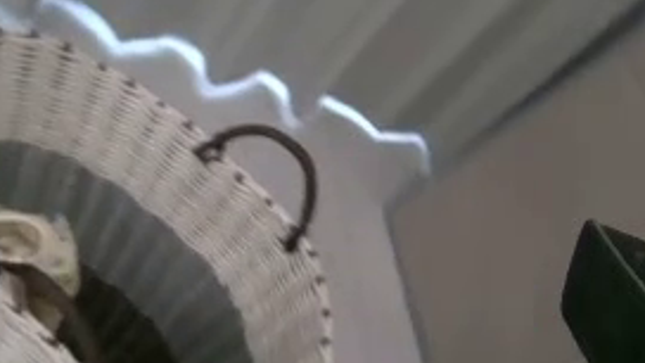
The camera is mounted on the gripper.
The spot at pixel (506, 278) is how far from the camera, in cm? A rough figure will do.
It's 141 centimeters away.
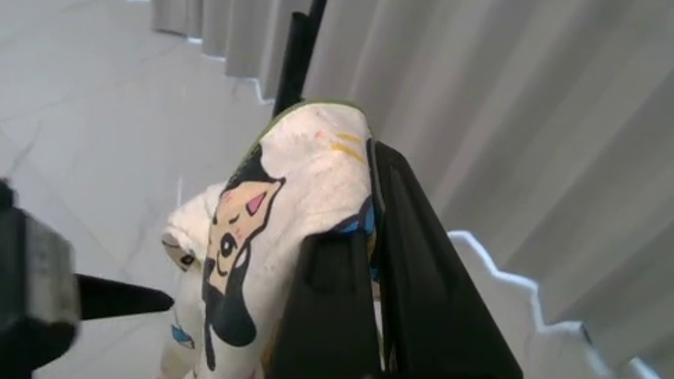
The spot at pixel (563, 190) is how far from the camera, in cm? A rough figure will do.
It's 114 centimeters away.
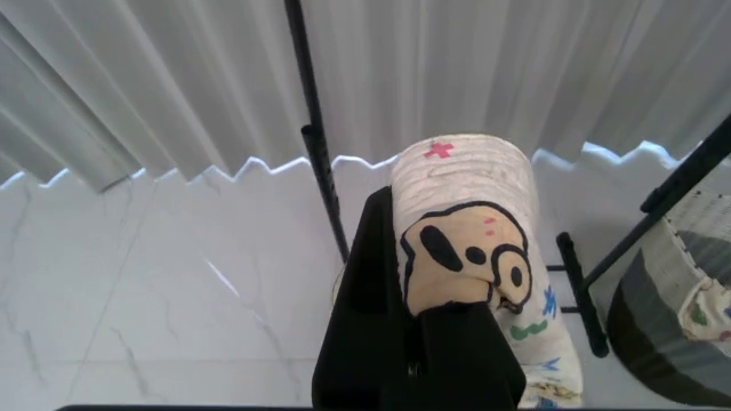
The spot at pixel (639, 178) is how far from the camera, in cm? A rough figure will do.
It's 141 centimeters away.
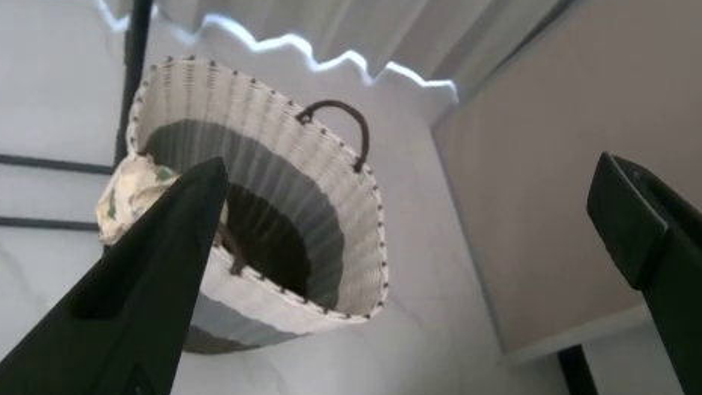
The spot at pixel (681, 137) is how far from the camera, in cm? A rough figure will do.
It's 103 centimeters away.
